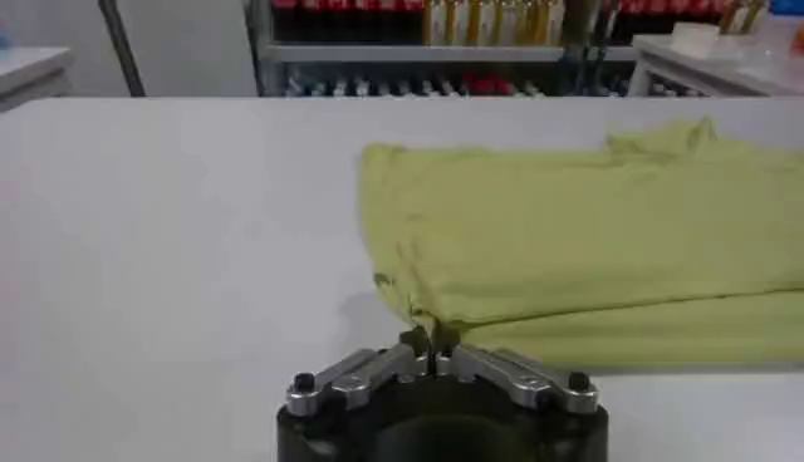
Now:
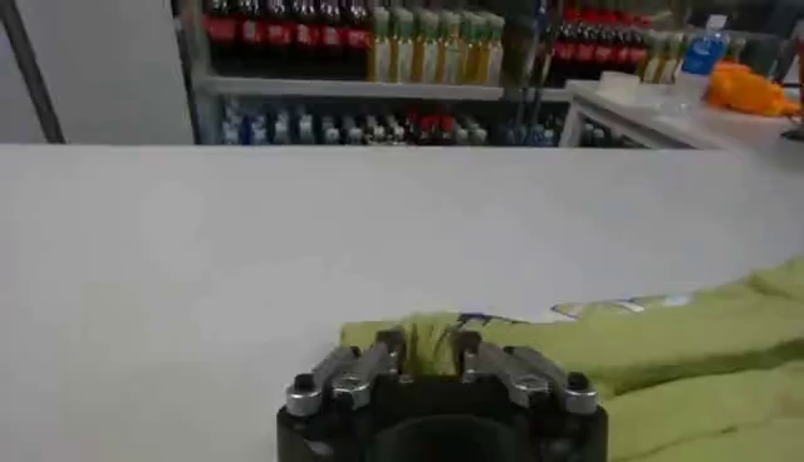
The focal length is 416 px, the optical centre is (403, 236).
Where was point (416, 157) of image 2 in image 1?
[466, 107]
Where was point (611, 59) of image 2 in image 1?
[689, 10]
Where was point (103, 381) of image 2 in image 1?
[183, 265]
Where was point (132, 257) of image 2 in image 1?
[205, 182]
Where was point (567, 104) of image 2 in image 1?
[633, 63]
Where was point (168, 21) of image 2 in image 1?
out of view
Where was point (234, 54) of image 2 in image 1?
[296, 24]
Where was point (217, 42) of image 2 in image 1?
[280, 10]
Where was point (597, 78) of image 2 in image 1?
[669, 31]
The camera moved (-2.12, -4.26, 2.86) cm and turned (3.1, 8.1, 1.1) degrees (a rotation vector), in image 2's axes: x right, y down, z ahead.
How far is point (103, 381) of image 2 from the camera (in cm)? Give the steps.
In image 1: (183, 265)
Lens distortion: small
Corrected for the turn = (183, 265) rotated by (-3.1, -8.1, -1.1) degrees = (100, 297)
Parallax in y = 297 - 381 = -84 px
Pixels from centre = 297 - 236 = 61 px
Depth = (focal length * move down - pixels from centre * move ahead) / parallax = (416 * (-4.26) - 61 * 2.86) / (-84) = (-1772.16 - 174.46) / (-84) = -1946.62 / (-84) = 23.2 cm
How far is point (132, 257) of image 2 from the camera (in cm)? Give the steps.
In image 1: (205, 182)
Lens distortion: small
Corrected for the turn = (205, 182) rotated by (-3.1, -8.1, -1.1) degrees = (128, 206)
Parallax in y = 206 - 257 = -51 px
Pixels from centre = 206 - 236 = -30 px
Depth = (focal length * move down - pixels from centre * move ahead) / parallax = (416 * (-4.26) - (-30) * 2.86) / (-51) = (-1772.16 - (-85.8)) / (-51) = -1686.36 / (-51) = 33.1 cm
